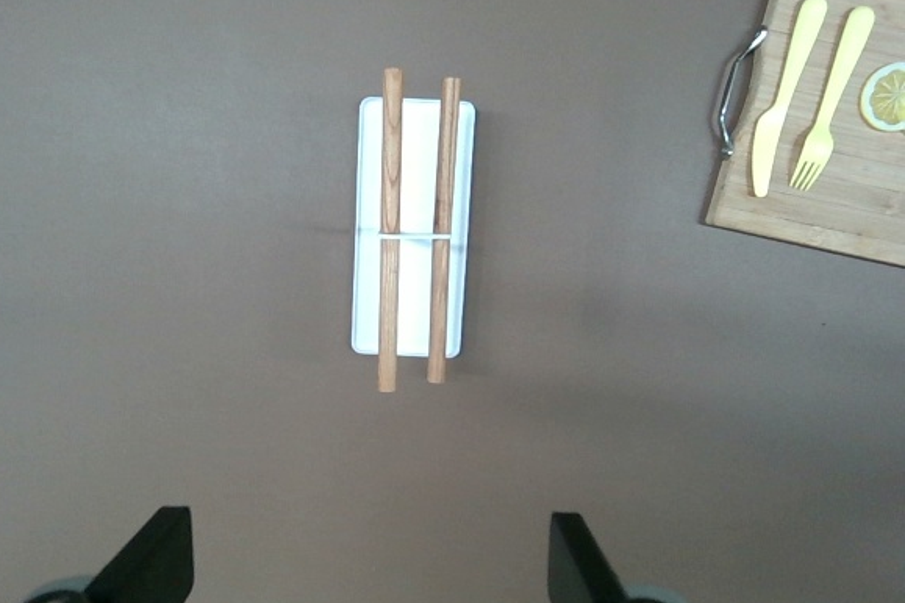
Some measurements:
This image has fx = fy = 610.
| the white tray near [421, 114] side relative to gripper (left/right) | Right |
| fingertip plane to the white tray | 386 mm |
